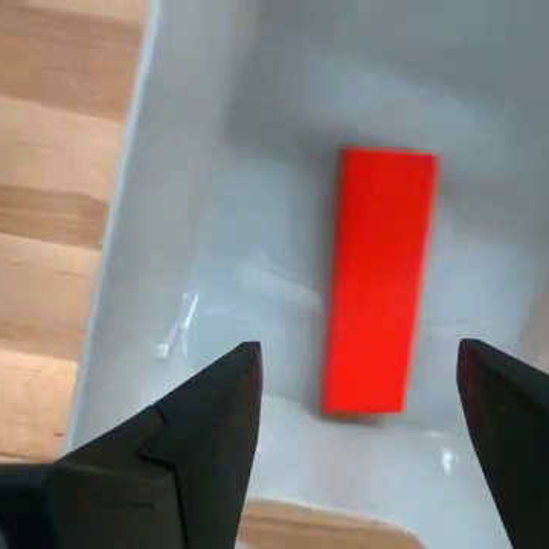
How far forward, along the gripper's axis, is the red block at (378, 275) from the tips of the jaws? about 5.9 centimetres
